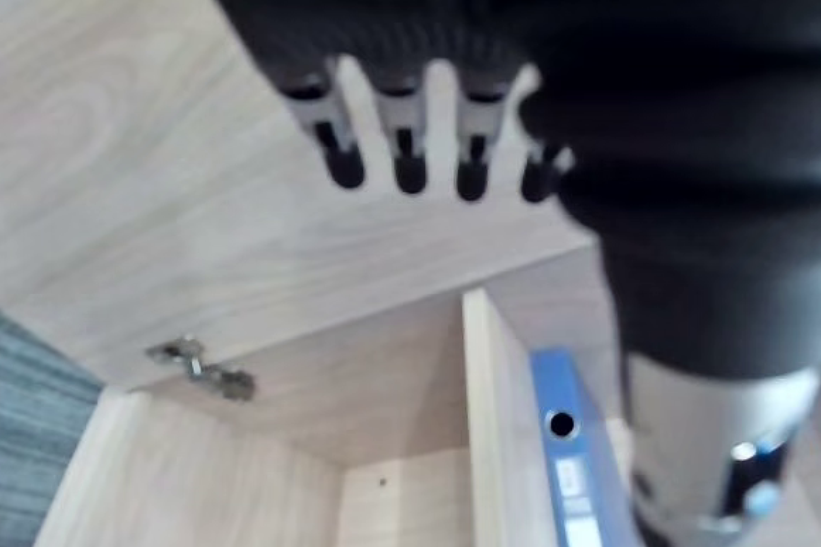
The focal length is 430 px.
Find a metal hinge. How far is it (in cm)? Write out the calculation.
Location: (201, 369)
Opposite edges: (164, 343), (255, 394)
Size in the image = sqrt((255 - 164)**2 + (394 - 343)**2) = 104 px
Physical size ~ 9.8 cm
Depth = focal length * physical size / size in the image = 430 * 9.8 / 104 = 40.5 cm
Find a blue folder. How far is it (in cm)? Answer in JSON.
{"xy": [582, 542], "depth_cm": 30.9}
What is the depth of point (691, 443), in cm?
6.9
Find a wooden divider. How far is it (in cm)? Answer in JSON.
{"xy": [498, 499], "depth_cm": 23.2}
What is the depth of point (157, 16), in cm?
18.8
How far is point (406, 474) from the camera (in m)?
0.63
